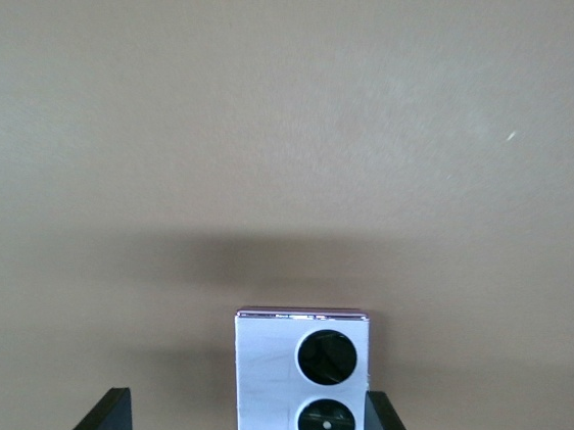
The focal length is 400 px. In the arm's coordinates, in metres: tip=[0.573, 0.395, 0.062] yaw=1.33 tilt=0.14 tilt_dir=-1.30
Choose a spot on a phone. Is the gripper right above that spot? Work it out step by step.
Phone: pixel (300, 383)
Going straight down, the gripper lands at: (266, 348)
Offset right in the picture ≈ 0.018 m
Offset up in the picture ≈ -0.019 m
Picture right, in the arm's axes = (cos(yaw), sin(yaw)) = (cos(1.33), sin(1.33)) = (0.238, 0.971)
Picture up, in the arm's axes = (-sin(yaw), cos(yaw)) = (-0.971, 0.238)
Move = offset right × picture right + offset up × picture up = 0.018 × (0.238, 0.971) + (-0.019) × (-0.971, 0.238) = (0.023, 0.013) m
Goal = tip + move = (0.573, 0.395) + (0.023, 0.013) = (0.596, 0.408) m
Distance to move = √(0.023² + 0.013²) = 0.026 m
Lined up (within 0.02 m)? 0.026 ≥ 0.02, so no
